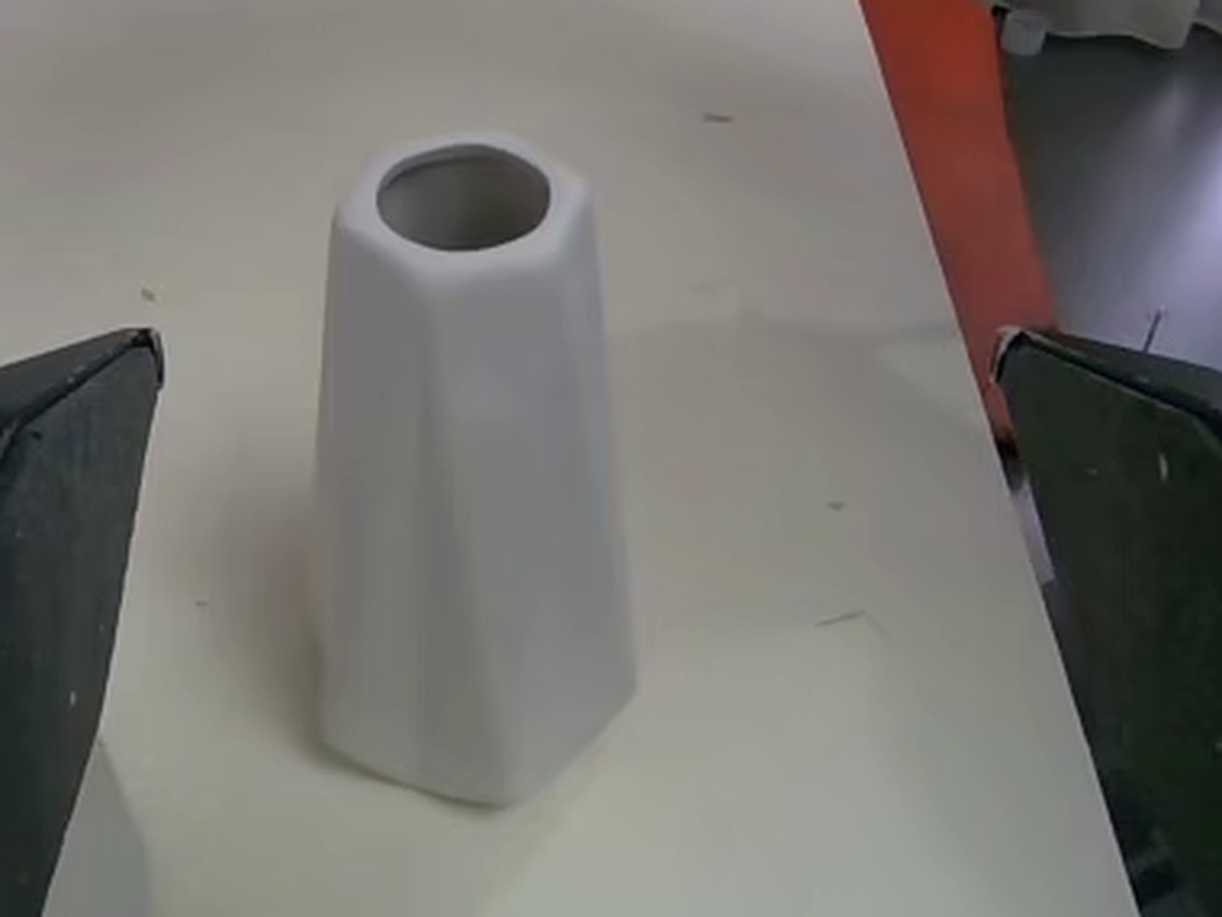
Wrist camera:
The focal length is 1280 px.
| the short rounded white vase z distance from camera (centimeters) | 23.1 |
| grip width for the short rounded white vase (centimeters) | 5.3 |
